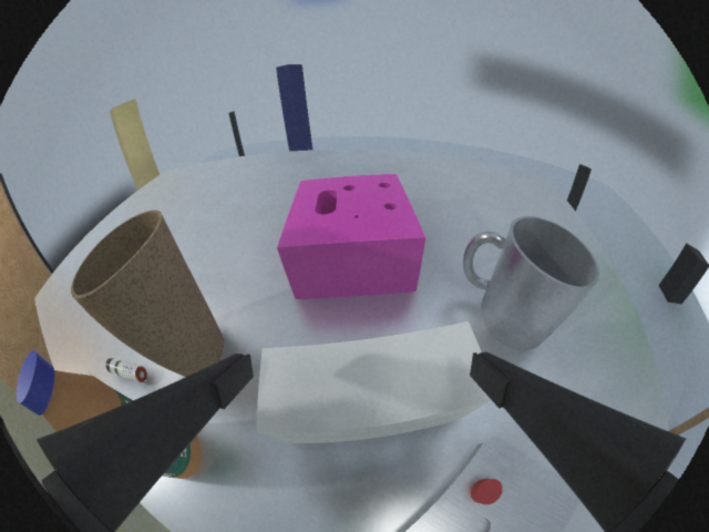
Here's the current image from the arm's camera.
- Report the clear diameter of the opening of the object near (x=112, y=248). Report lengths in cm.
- 8.4 centimetres.
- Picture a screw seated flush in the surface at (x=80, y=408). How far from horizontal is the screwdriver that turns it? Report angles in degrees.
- 24°.
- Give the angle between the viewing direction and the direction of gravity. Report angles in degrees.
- 46°.
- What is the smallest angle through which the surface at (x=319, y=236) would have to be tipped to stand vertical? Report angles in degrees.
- 90°.
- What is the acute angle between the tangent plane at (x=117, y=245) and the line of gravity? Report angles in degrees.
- 1°.
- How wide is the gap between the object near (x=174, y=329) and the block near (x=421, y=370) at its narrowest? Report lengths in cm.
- 6.6 centimetres.
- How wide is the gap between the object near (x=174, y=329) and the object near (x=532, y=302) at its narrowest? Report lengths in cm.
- 22.4 centimetres.
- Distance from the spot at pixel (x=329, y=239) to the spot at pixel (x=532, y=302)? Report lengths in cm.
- 16.3 centimetres.
